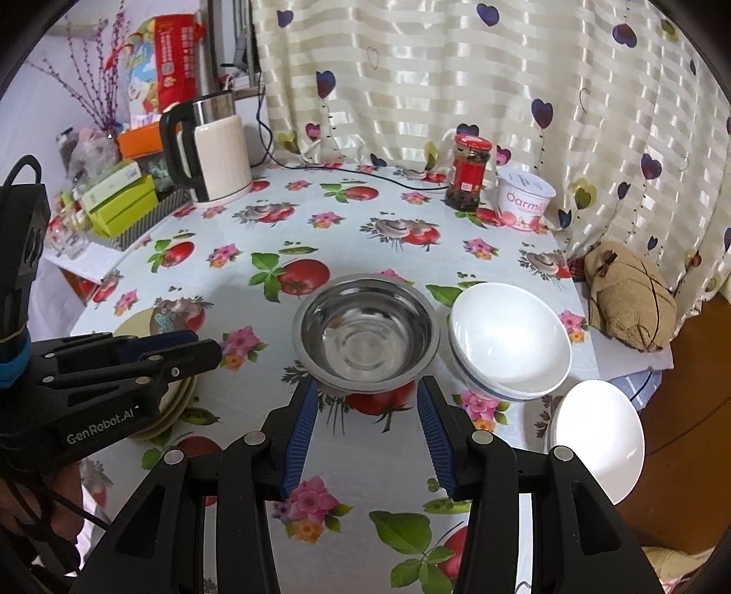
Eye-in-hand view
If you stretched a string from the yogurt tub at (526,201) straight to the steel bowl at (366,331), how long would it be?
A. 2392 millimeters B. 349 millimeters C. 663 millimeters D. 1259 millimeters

B.

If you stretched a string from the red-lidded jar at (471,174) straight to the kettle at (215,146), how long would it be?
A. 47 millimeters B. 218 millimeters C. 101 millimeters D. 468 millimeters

D.

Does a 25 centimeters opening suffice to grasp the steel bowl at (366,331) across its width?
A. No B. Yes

B.

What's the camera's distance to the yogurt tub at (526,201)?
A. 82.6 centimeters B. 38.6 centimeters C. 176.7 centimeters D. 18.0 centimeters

B.

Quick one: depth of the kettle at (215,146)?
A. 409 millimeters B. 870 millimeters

A.

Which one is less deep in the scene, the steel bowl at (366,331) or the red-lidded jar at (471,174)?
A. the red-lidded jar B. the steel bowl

B.

